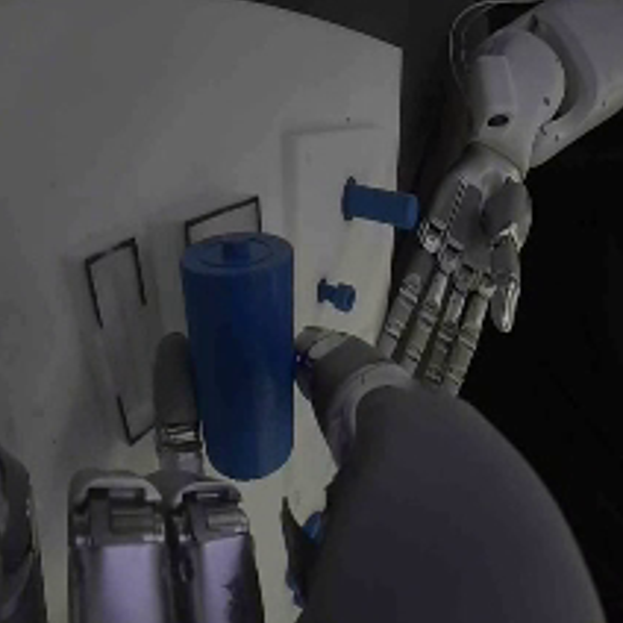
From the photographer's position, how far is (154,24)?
0.405ft

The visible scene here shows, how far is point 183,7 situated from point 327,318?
0.536ft

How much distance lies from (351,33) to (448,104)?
0.247 m

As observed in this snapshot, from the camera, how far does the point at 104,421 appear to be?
0.417 feet

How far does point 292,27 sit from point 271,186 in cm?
6.8

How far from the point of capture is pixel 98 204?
116 millimetres

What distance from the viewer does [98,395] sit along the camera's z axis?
12.3cm

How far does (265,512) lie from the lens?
0.768 feet

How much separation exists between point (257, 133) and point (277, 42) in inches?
1.57

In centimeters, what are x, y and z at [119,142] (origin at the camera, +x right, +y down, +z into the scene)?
(-6.1, -4.7, 11.9)

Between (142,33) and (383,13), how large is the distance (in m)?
0.207

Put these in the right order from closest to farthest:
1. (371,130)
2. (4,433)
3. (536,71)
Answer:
(4,433) < (371,130) < (536,71)

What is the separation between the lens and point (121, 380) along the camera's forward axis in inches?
4.88

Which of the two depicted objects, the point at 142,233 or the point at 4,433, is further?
the point at 142,233

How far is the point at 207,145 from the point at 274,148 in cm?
4.3

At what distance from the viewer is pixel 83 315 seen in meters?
0.116

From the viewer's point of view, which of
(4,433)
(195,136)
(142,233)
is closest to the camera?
(4,433)

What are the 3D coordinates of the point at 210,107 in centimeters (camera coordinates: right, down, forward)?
(-3.8, -6.6, 15.1)

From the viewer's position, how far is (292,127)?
19.7 cm

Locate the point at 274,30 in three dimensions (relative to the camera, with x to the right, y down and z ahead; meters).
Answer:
(-0.015, -0.108, 0.176)

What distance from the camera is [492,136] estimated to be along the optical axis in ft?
1.100

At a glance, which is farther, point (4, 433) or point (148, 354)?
point (148, 354)

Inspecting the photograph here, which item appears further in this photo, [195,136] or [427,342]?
[427,342]
